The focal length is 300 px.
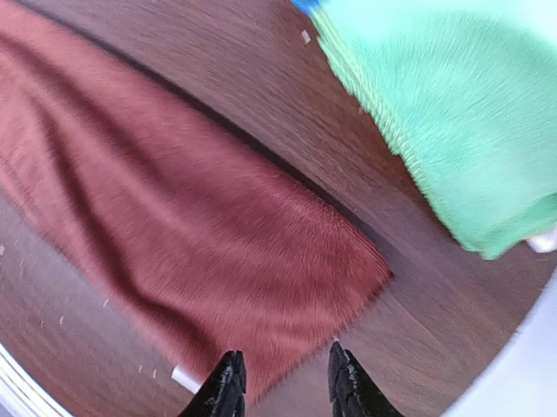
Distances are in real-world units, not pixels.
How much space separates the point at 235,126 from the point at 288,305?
0.349ft

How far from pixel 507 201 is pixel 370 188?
80mm

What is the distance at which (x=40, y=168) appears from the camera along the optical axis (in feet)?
0.547

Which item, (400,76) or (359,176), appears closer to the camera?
(400,76)

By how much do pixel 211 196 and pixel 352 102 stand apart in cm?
9.4

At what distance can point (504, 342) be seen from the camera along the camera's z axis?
16.2 cm

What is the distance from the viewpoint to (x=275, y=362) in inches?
6.70

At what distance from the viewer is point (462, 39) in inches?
3.28

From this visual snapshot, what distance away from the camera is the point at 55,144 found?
16.4cm

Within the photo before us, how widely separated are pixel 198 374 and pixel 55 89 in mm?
230

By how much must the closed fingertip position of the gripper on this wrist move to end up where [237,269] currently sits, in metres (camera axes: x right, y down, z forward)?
(-0.028, -0.019, 0.072)

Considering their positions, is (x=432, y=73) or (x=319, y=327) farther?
(x=319, y=327)

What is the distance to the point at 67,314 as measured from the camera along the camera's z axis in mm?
176

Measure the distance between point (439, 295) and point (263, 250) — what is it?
0.373 feet

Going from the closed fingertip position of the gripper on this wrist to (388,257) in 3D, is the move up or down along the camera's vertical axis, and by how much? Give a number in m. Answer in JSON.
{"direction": "up", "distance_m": 0.025}

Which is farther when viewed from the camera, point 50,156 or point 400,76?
point 50,156

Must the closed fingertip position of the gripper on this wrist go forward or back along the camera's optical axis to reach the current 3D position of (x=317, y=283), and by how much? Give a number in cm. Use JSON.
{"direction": "forward", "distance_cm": 7.1}

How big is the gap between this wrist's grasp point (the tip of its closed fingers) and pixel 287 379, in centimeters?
9.8

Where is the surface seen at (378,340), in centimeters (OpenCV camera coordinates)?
(6.0, 8.4, 16.6)

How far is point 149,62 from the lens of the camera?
0.157 meters

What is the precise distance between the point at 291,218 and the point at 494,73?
0.401 ft

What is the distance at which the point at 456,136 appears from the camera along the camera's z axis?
0.104 m

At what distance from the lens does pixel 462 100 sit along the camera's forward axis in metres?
0.095

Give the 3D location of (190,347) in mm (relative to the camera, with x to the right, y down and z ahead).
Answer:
(-60, 92, 171)

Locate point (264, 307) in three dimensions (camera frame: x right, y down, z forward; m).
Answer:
(-0.011, 0.059, 0.166)
